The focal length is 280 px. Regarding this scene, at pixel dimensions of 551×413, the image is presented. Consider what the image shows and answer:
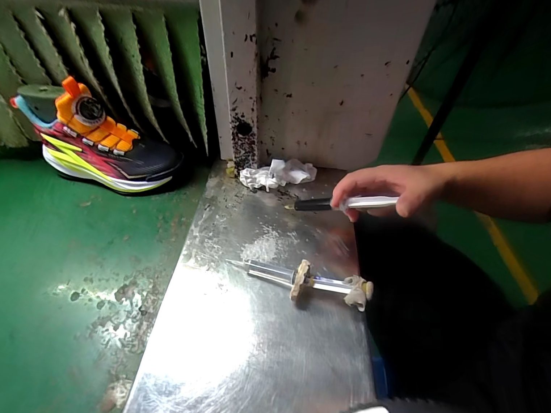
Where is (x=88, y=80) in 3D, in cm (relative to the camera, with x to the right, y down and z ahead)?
(-27.6, -18.6, 41.2)

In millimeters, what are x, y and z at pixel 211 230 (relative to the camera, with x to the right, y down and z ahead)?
(-91, 35, 394)

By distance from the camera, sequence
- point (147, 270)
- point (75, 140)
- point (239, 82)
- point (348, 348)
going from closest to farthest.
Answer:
point (348, 348) < point (239, 82) < point (147, 270) < point (75, 140)

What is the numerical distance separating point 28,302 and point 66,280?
0.043m

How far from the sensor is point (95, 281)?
14.50 inches

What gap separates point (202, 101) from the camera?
0.405 meters

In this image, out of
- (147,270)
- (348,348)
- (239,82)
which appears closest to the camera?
(348,348)

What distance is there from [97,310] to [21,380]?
8.7 centimetres

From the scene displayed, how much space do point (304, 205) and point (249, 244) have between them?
0.300ft

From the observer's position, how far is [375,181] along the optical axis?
0.331 metres

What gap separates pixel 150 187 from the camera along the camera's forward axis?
460 mm

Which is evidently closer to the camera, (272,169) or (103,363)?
(103,363)

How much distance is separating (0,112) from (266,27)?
43.7 cm

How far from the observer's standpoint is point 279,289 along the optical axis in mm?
337

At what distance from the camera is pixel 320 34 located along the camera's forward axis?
0.325m

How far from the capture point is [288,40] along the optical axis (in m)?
0.338

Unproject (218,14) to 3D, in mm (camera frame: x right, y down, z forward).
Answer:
(-61, -205, 297)

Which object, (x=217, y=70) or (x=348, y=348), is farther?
(x=217, y=70)

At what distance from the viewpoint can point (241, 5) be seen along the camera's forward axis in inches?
11.00

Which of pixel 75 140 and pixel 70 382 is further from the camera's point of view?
pixel 75 140

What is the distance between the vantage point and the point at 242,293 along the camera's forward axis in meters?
0.334

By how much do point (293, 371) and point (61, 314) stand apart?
0.283 meters

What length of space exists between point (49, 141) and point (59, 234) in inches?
5.77
